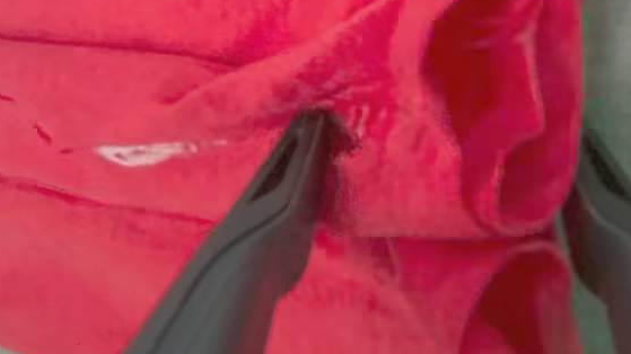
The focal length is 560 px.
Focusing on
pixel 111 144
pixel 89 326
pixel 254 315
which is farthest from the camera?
pixel 89 326

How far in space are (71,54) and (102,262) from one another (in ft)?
0.181

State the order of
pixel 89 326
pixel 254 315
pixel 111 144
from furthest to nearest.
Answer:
pixel 89 326 > pixel 111 144 > pixel 254 315

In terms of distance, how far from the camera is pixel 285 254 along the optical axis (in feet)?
0.283

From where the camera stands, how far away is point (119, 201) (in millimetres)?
151

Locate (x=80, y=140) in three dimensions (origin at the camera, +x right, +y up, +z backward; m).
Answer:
(-0.055, 0.010, -0.146)

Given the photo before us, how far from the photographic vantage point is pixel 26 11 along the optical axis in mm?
152

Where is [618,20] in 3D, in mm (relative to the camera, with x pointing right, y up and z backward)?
(46, 24, -76)

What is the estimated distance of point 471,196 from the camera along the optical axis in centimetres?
8.4

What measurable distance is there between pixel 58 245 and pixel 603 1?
15.5 cm

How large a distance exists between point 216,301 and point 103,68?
0.282 ft

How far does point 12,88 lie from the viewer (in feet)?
0.515

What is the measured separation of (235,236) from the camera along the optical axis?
82 millimetres

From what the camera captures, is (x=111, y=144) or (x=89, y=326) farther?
(x=89, y=326)

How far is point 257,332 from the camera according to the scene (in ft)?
0.261

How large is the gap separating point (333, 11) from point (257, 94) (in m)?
0.022

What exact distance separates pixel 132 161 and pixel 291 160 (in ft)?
0.196

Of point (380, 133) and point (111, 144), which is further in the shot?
point (111, 144)

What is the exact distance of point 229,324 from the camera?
0.073 metres

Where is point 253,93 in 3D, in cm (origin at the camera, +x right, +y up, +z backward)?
(-1.2, 1.7, -11.1)

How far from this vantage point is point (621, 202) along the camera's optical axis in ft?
0.246
